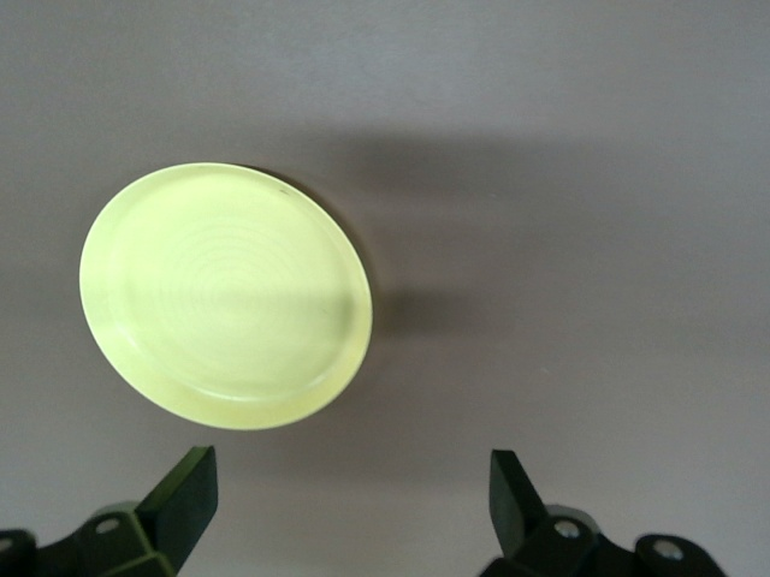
Please work out how wide the yellow plate at (225, 295) is. Measure in mm. Just the number.
186
Guess how far the yellow plate at (225, 295) is from the lens. Measure in mm. Just the number.
306
